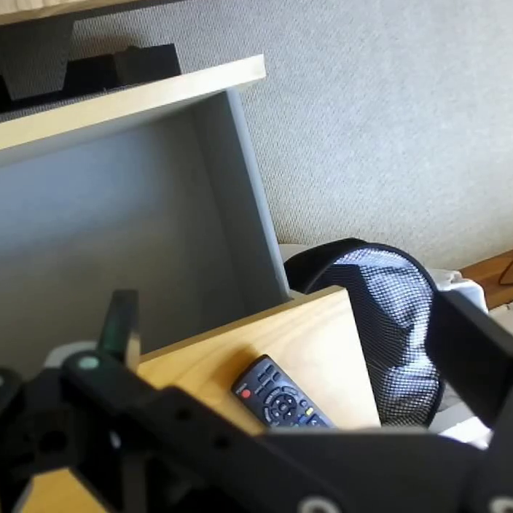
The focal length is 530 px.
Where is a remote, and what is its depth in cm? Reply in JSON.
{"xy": [280, 398], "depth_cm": 50.9}
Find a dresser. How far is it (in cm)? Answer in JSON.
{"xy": [327, 345], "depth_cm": 54.3}
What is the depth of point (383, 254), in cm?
94.9
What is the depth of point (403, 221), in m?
1.371
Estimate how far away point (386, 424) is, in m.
0.987
